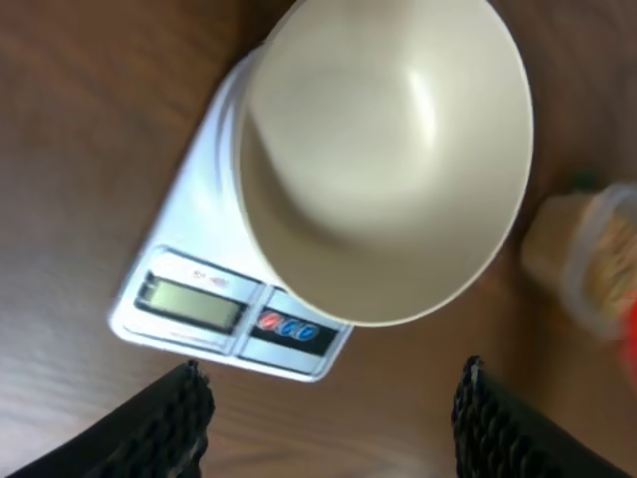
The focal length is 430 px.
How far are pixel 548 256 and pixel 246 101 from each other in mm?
311

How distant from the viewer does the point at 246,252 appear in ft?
0.874

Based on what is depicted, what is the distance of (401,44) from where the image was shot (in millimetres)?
232

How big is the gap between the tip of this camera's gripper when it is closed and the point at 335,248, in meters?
0.168

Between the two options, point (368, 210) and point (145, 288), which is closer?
point (145, 288)

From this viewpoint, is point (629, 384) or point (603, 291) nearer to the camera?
point (603, 291)

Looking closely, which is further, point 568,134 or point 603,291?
point 568,134

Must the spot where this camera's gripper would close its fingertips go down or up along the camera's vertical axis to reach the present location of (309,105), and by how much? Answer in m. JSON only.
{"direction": "up", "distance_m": 0.107}

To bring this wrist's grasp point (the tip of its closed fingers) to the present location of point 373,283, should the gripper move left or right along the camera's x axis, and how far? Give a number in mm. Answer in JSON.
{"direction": "right", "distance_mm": 28}

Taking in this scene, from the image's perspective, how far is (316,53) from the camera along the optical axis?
8.90 inches

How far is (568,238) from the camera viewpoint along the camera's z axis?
13.67 inches

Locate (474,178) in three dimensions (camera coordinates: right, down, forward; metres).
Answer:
(0.095, -0.037, 0.257)

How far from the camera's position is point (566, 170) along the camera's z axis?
0.411 m

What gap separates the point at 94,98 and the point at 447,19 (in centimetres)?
18.7

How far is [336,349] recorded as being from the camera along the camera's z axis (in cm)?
32.0

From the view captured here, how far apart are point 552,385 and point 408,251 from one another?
361 mm

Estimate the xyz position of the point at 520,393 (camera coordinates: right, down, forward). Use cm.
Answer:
(22.6, 17.3, 46.9)

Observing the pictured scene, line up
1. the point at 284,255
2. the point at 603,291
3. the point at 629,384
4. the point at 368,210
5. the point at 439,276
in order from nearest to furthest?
the point at 284,255 < the point at 439,276 < the point at 368,210 < the point at 603,291 < the point at 629,384

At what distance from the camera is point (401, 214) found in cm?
27.9

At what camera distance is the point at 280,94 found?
8.90 inches

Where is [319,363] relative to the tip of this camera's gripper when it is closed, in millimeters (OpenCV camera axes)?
(-2, 57, 222)

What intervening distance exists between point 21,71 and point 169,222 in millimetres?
100

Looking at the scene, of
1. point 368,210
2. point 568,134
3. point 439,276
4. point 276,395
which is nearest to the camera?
point 439,276

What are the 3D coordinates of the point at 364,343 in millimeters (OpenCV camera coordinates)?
(38, 85, 352)

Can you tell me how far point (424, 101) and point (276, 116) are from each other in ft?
0.324

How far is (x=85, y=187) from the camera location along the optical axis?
24.0cm
